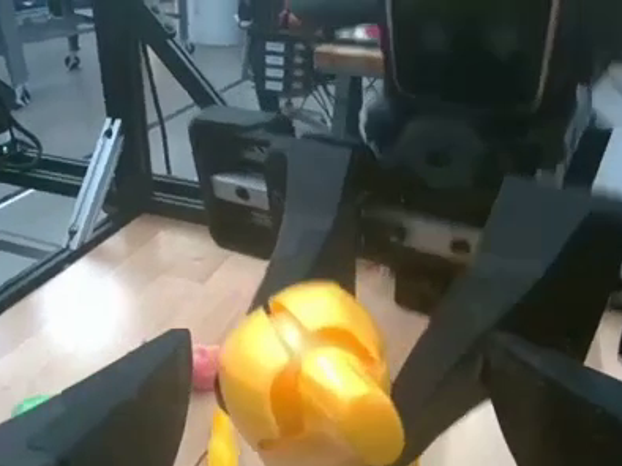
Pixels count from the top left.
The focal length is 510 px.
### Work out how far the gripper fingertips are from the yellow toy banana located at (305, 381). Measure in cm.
4.0 cm

